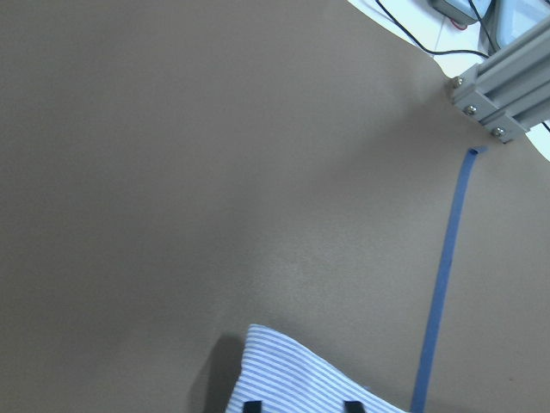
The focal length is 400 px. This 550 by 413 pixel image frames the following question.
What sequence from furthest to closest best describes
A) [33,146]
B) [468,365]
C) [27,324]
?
1. [468,365]
2. [33,146]
3. [27,324]

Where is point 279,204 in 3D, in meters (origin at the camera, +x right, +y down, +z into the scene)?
(0.003, -0.001, 0.234)

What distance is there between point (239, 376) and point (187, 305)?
0.140ft

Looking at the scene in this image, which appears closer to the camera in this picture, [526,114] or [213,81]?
[213,81]

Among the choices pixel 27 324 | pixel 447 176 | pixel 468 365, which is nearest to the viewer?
pixel 27 324

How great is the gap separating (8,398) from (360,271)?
0.18 m

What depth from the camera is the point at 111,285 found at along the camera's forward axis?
18.2 centimetres

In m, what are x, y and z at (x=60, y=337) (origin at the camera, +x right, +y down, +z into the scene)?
(-0.090, 0.055, 0.167)

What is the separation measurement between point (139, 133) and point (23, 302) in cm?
9.6

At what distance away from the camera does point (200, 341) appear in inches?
7.51

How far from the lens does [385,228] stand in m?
0.26

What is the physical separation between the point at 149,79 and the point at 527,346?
30.9cm

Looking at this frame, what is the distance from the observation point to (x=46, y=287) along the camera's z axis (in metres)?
0.17

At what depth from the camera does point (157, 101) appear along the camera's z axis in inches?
8.71

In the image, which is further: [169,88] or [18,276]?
[169,88]

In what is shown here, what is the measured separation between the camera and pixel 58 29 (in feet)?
0.69

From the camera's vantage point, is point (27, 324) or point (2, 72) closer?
point (27, 324)

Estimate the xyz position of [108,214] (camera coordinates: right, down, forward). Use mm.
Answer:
(-80, 4, 191)

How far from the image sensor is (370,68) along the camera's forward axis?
30.6cm

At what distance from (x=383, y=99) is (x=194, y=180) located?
0.539 feet

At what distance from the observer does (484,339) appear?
268 millimetres

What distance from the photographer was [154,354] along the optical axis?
18.1 cm

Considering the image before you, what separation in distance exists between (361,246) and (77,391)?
167 mm
